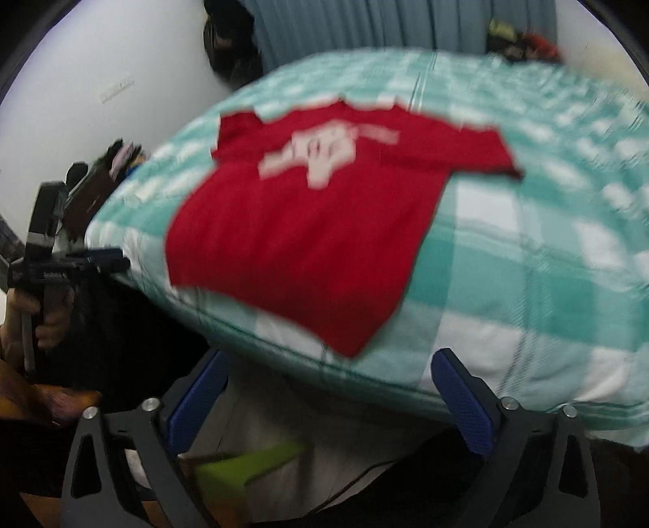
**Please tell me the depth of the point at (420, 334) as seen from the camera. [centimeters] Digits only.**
18.9

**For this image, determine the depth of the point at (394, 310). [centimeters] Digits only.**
19.5

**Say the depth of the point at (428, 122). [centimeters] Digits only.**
35.2

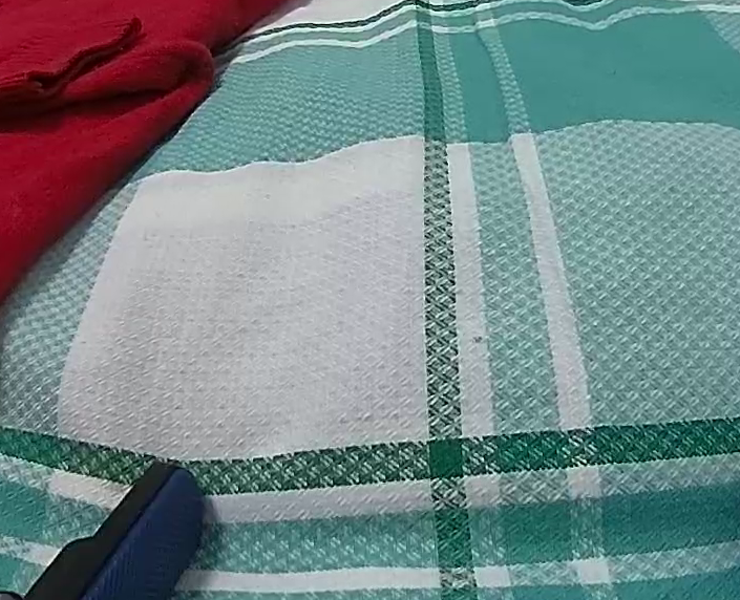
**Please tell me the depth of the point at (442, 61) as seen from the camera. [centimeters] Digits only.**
18.1

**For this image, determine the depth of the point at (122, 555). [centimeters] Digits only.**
8.1

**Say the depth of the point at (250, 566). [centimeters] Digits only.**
9.2

